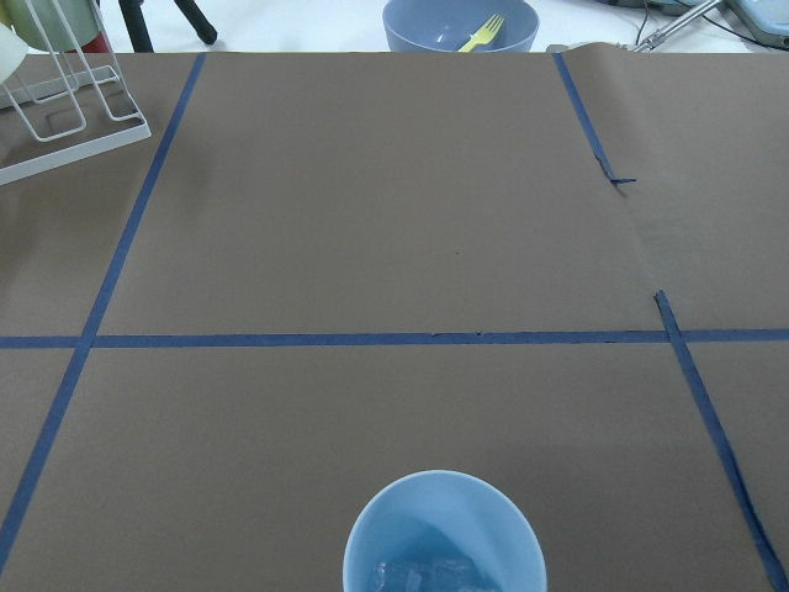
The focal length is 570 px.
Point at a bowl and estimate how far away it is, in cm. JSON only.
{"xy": [421, 25], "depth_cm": 76.9}
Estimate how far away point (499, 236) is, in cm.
45.5
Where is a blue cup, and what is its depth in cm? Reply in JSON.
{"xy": [432, 514], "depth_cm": 26.1}
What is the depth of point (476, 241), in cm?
45.2
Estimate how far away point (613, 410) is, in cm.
35.6
